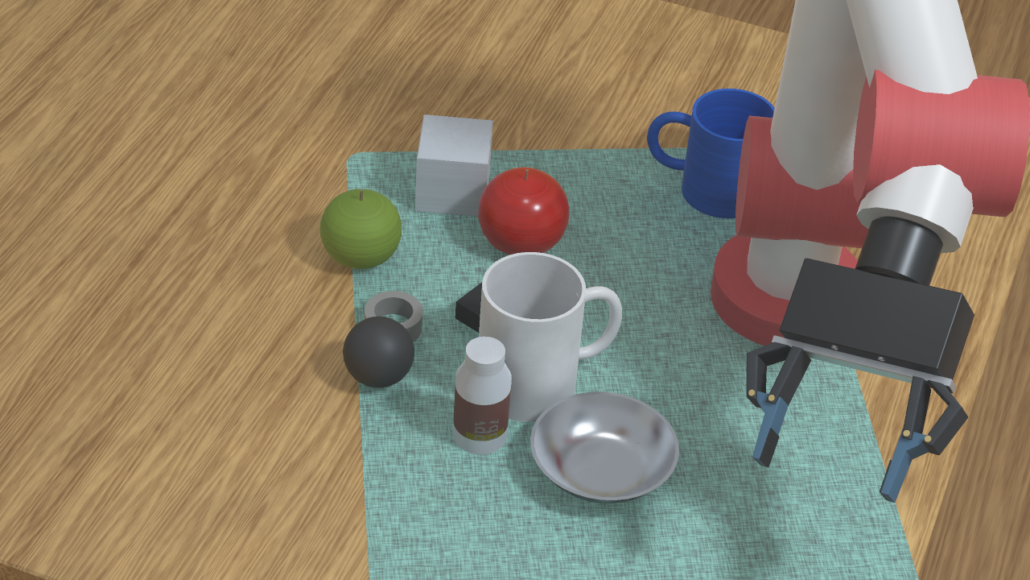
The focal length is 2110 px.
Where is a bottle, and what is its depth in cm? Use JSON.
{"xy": [482, 397], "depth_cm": 159.6}
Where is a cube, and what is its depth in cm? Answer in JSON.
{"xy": [452, 164], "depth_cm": 181.1}
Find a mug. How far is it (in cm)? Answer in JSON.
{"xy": [711, 147], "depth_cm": 182.2}
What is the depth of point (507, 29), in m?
2.063
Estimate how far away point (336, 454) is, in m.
1.630
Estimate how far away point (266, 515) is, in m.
1.579
